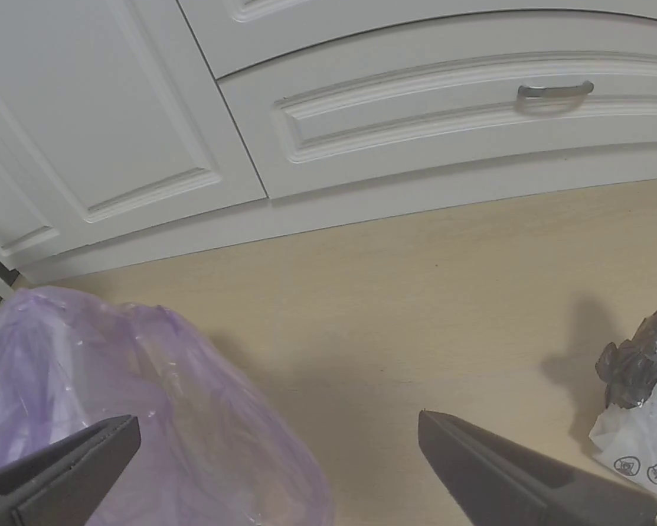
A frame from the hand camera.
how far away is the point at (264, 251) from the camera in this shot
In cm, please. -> Roughly 49.0 centimeters from the viewpoint.
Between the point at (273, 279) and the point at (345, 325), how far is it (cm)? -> Estimated: 13.7 centimeters.
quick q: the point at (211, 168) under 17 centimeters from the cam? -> No
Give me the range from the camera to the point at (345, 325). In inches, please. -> It's about 14.4 inches away.
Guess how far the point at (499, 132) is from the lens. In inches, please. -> About 14.0 inches.
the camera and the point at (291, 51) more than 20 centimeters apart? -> Yes
